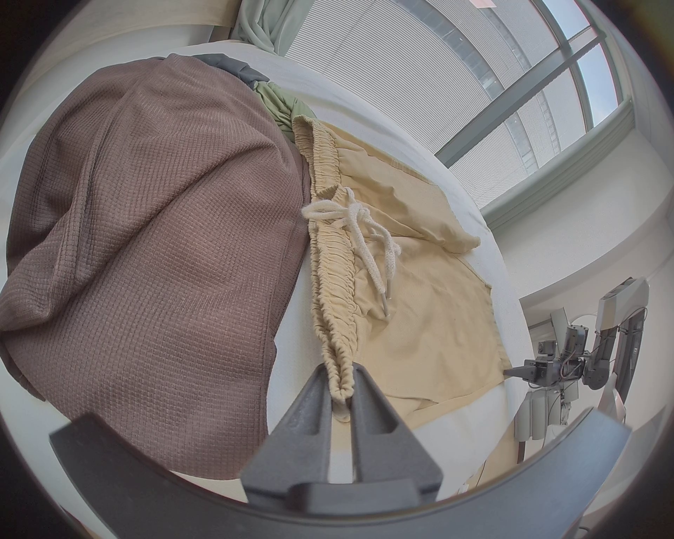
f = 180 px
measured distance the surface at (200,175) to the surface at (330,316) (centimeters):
11.6
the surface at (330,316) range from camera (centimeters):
9.8
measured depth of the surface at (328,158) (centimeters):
17.0
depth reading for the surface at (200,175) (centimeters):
8.7
